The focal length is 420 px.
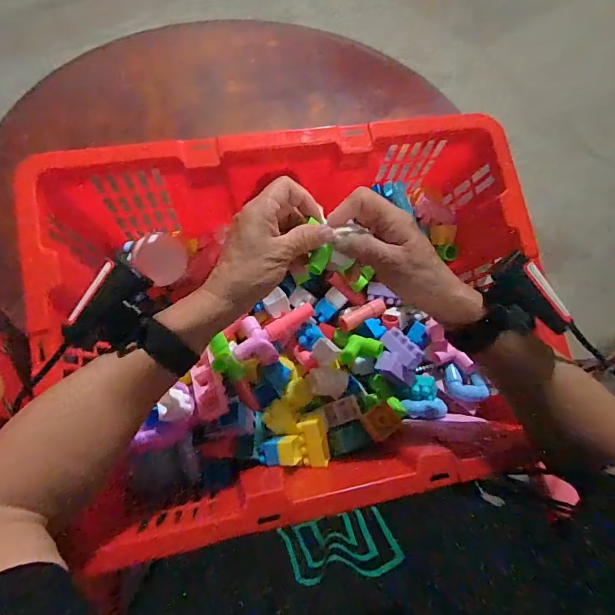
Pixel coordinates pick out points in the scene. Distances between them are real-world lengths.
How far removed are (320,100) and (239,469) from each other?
66.2 centimetres

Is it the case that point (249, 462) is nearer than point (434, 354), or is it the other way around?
point (249, 462)

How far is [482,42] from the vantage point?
1653 mm

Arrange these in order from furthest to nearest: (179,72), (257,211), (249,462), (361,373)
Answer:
(179,72) > (361,373) > (249,462) > (257,211)

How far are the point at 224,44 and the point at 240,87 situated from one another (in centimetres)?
10.2

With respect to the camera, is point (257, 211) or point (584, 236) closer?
point (257, 211)

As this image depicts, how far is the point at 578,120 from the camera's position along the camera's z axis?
139.0 cm

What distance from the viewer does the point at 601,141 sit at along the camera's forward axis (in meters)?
1.371

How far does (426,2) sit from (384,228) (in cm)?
199.6

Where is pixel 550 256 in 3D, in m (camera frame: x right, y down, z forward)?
(0.929, -0.195, 1.593)

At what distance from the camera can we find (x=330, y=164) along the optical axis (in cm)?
45.5

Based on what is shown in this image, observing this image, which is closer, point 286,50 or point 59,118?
point 59,118

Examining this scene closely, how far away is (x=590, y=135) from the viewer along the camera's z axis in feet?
4.540

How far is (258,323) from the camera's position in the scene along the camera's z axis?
0.455 meters

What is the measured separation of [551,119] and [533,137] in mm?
74

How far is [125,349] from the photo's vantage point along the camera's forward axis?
29.9cm

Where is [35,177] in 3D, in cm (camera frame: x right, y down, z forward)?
(-23.8, -11.3, 36.5)

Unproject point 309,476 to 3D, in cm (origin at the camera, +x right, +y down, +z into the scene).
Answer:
(0.2, 16.0, 39.5)

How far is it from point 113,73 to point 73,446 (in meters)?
0.668

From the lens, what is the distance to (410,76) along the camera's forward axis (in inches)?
30.53

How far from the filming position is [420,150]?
0.452m

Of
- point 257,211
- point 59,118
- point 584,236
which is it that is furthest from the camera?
point 584,236

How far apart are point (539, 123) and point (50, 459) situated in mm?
1743
